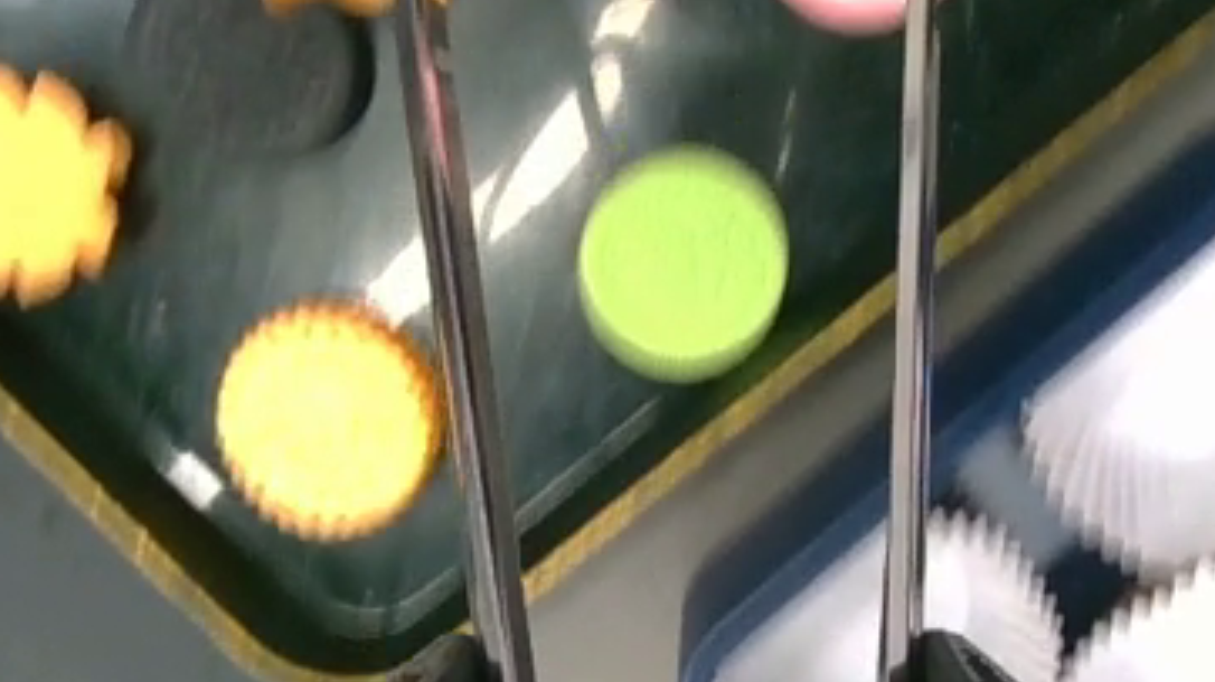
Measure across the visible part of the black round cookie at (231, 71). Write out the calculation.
Actual size ≈ 4.7 cm
Edge pixels: (129, 29), (352, 121)
Apparent size = √((352 − 129)² + (121 − 29)²) = 241 px
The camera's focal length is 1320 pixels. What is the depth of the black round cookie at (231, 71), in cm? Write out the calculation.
Distance = focal length × actual size ÷ apparent size = 1320 × 4.7 ÷ 241 = 25.7 cm
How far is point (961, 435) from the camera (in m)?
0.248
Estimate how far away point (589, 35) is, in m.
0.275
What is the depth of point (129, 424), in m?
0.294
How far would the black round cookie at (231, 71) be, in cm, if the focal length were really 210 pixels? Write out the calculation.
Distance = focal length × actual size ÷ apparent size = 210 × 4.7 ÷ 241 = 4.1 cm
